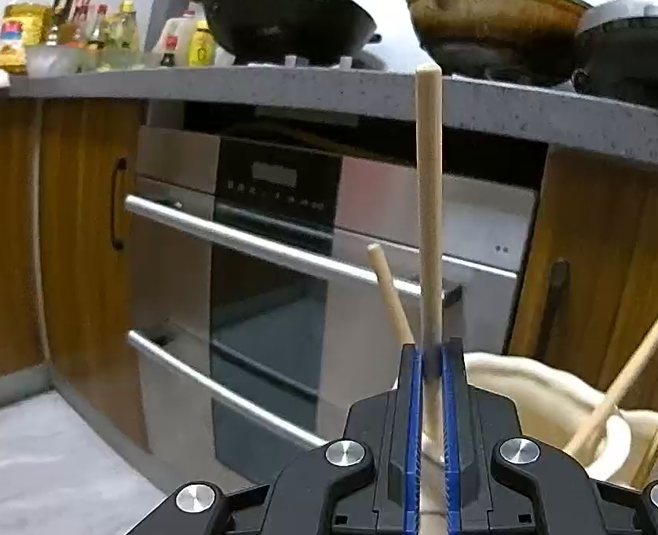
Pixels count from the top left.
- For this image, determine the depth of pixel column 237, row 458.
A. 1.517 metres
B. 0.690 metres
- B
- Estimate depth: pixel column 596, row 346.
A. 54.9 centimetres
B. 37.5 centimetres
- B
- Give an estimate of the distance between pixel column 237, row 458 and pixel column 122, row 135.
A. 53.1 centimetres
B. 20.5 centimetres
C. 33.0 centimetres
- A
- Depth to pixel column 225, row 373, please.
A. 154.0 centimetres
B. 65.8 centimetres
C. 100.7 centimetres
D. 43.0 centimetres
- B
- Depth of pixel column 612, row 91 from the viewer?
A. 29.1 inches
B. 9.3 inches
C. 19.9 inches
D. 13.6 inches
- D
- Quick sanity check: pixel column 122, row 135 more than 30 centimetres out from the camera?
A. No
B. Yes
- B
